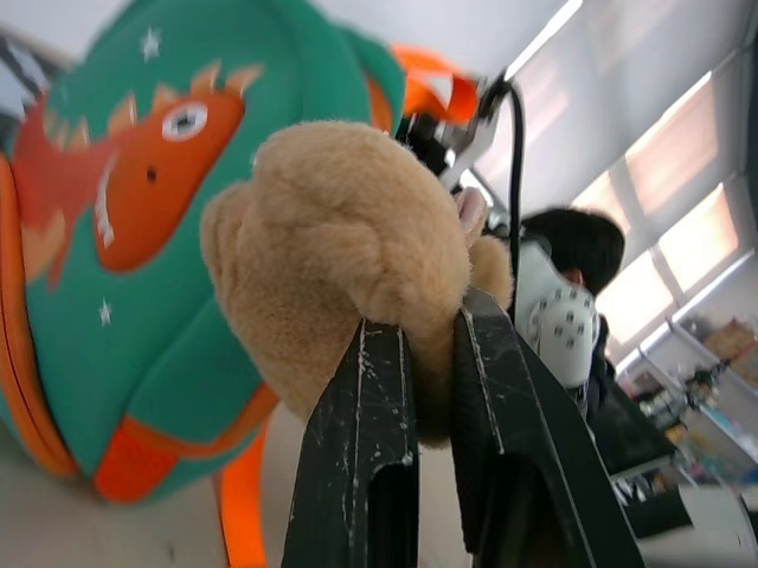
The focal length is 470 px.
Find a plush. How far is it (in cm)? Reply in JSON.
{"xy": [340, 233], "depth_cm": 8.1}
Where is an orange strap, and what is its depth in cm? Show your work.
Position in the image: (232, 494)
Edge pixels: (220, 492), (259, 493)
Apparent size = sqrt((259 - 220)^2 + (493 - 492)^2) = 39 px
Actual size: about 2.4 cm
Distance = focal length * actual size / apparent size = 470 * 2.4 / 39 = 28.9 cm
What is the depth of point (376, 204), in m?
0.080
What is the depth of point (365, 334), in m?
0.073
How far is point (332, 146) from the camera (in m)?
0.083
